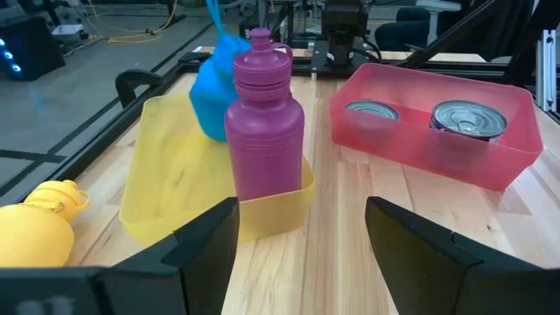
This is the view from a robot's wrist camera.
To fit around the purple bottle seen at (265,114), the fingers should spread seven centimetres.
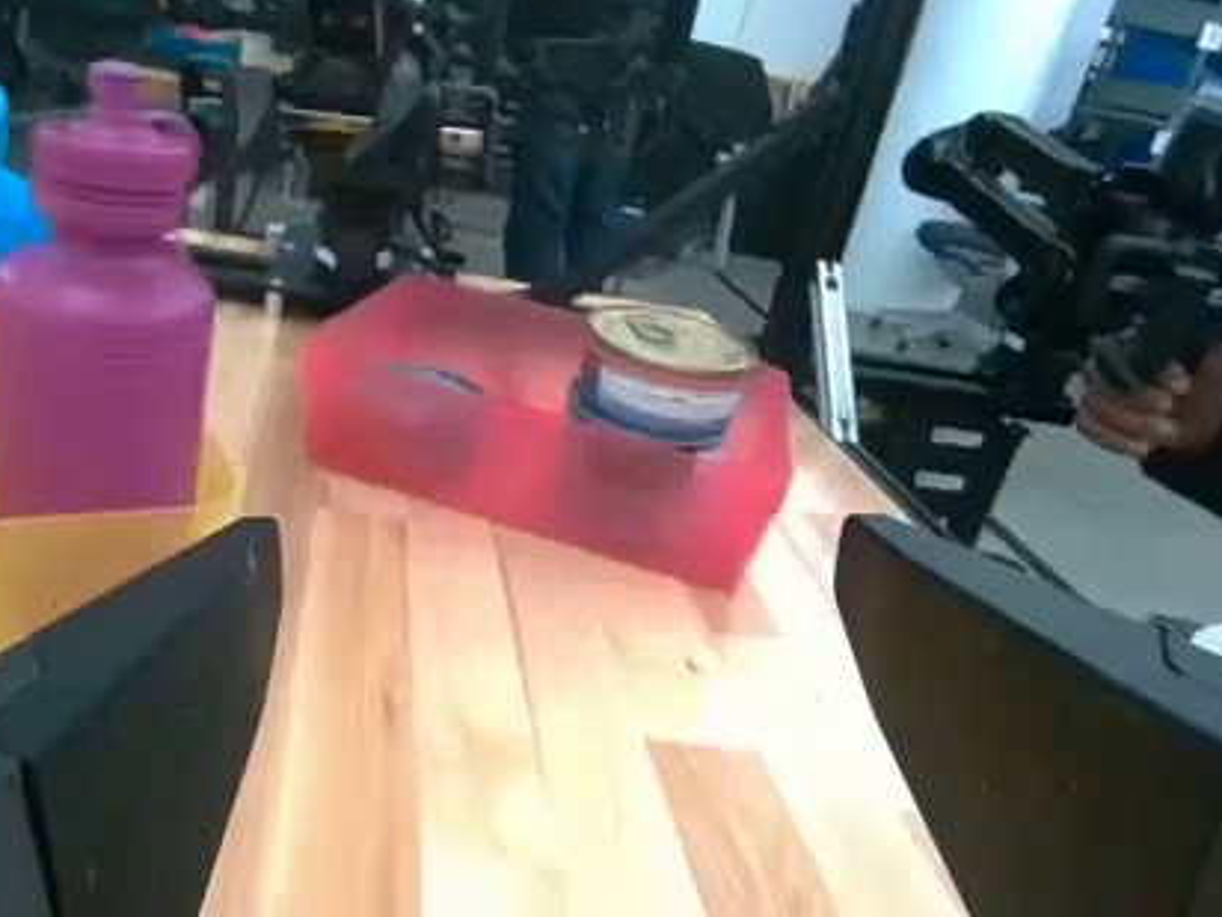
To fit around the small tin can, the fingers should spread eight centimetres.
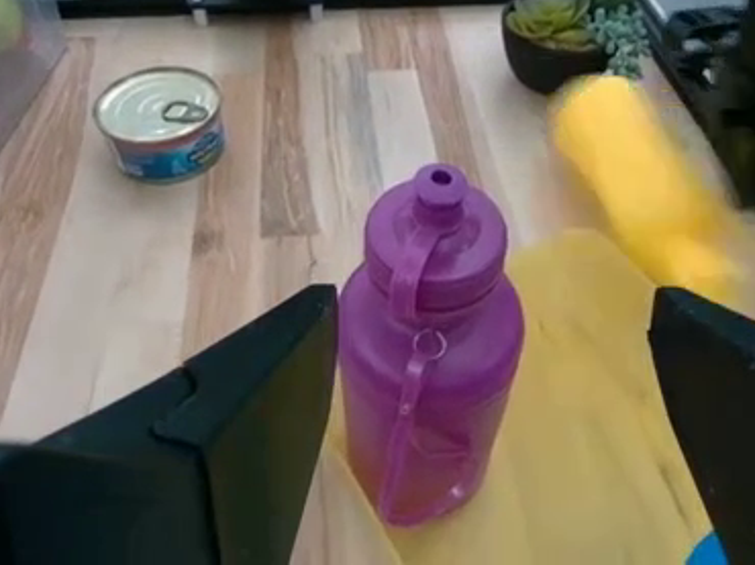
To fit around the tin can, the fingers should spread eight centimetres.
